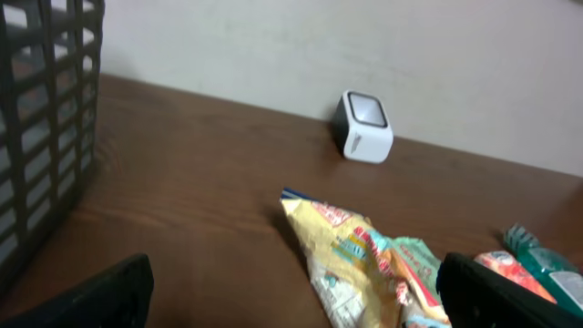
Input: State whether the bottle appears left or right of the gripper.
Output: Easy: right.
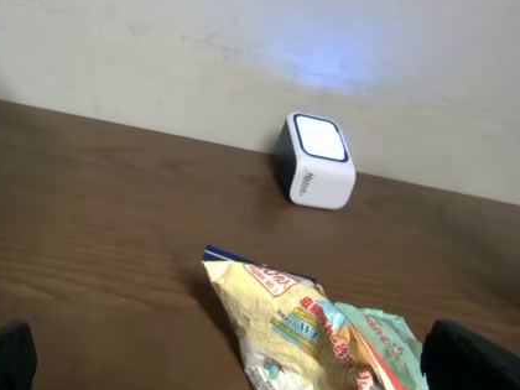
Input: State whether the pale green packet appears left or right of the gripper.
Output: Easy: right.
